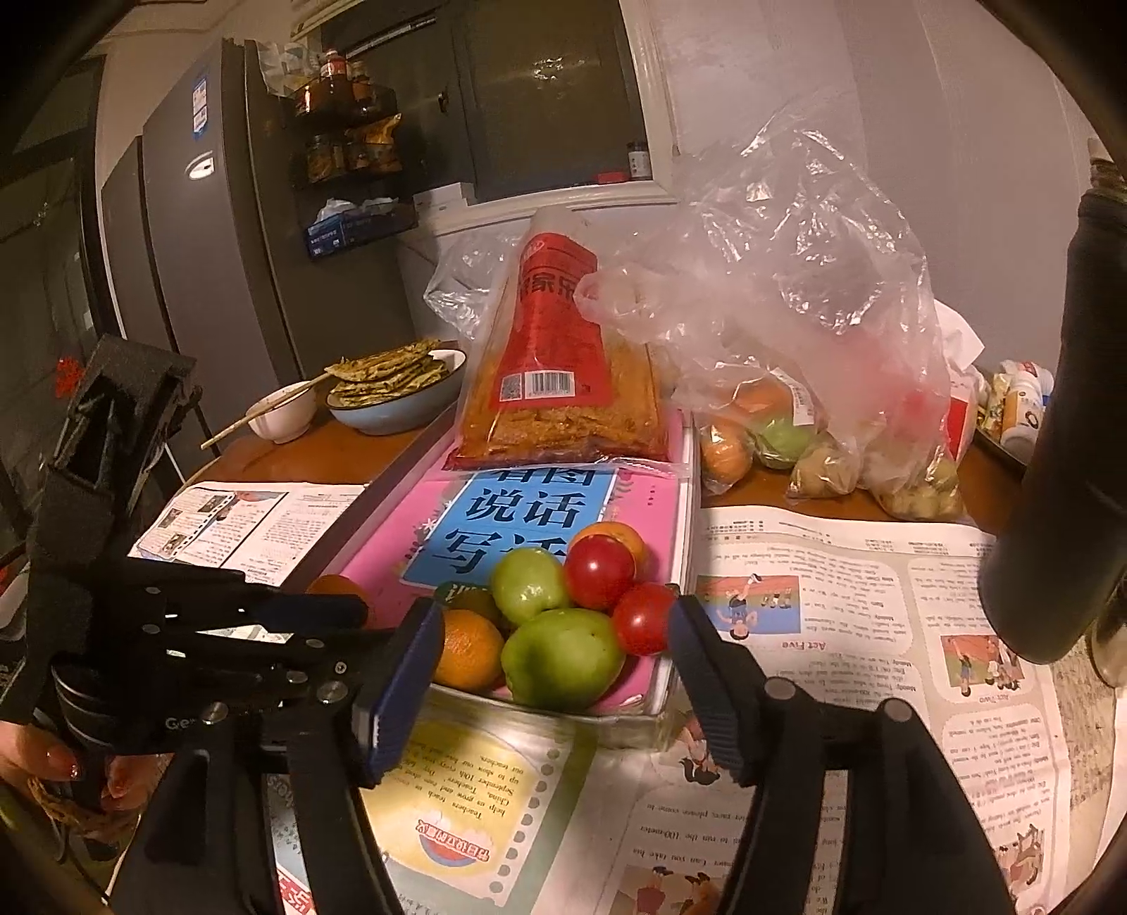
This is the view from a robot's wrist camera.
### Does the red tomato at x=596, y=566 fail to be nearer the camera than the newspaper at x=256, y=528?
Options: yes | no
no

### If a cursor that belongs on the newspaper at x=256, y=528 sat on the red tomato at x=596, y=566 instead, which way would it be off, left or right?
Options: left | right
right

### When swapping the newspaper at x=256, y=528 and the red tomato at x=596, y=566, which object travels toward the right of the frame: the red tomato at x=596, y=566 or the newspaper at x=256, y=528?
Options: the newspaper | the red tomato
the newspaper

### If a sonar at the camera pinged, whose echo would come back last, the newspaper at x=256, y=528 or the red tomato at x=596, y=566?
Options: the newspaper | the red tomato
the newspaper

